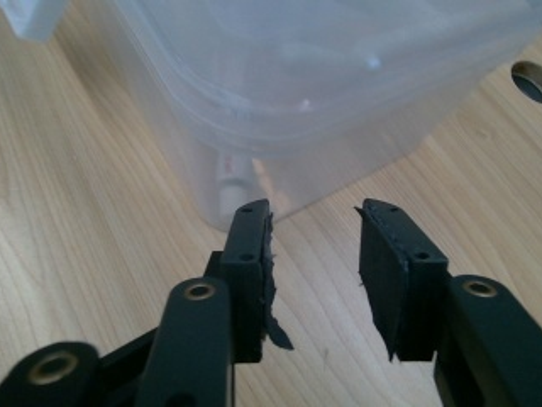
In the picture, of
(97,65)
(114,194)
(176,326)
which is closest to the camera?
(176,326)

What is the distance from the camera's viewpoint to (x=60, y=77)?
234 millimetres

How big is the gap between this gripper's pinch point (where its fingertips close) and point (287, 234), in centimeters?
10.2

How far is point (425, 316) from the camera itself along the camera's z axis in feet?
0.242

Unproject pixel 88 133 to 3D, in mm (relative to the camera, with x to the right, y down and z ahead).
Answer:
(-107, -41, 220)

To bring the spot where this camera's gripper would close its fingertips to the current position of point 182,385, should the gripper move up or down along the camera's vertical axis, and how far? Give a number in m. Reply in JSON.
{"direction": "down", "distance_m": 0.018}

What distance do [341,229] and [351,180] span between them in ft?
0.109

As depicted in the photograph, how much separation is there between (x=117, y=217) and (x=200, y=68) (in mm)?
113

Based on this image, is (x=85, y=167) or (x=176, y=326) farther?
(x=85, y=167)

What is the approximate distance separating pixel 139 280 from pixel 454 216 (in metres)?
0.196

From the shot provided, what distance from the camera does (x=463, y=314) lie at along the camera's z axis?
6.2cm

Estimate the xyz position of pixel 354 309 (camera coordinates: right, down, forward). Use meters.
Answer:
(0.046, 0.058, 0.201)

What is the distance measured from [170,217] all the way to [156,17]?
0.107m

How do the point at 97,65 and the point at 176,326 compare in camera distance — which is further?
the point at 97,65

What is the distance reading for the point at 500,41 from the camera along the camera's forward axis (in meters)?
0.161

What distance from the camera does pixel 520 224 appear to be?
24.3cm

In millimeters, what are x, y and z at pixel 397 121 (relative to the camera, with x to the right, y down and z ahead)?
(65, -42, 186)

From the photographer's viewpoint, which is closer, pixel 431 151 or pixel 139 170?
pixel 139 170

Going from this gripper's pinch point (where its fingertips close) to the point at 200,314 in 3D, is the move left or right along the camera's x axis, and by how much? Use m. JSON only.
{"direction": "left", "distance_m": 0.025}

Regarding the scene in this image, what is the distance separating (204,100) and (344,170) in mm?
107

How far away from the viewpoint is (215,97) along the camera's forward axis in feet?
0.392

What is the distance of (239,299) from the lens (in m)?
0.075

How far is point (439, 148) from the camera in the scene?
26.0 centimetres

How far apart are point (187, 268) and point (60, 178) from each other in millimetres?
87

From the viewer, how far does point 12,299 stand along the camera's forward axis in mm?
177

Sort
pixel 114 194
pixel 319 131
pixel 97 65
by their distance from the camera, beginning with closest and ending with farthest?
pixel 319 131
pixel 114 194
pixel 97 65

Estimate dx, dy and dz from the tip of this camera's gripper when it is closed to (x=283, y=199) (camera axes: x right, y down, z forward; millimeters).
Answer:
(-6, -9, 84)
